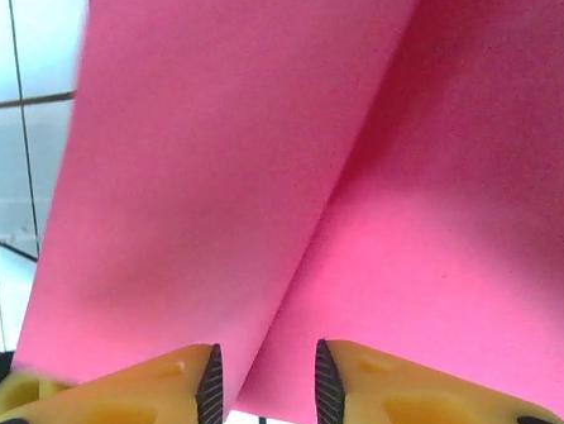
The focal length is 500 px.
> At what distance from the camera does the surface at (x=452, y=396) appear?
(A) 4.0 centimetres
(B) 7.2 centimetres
(B) 7.2 centimetres
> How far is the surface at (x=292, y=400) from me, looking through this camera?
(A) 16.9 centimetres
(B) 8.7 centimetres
(A) 16.9 centimetres
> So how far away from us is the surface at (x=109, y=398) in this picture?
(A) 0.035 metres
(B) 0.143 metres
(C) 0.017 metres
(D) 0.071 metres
(D) 0.071 metres
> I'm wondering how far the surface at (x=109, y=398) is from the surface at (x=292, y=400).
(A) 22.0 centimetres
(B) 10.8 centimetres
(B) 10.8 centimetres
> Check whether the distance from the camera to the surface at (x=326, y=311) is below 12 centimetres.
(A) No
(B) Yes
(A) No
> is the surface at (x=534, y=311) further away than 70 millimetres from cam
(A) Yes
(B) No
(A) Yes
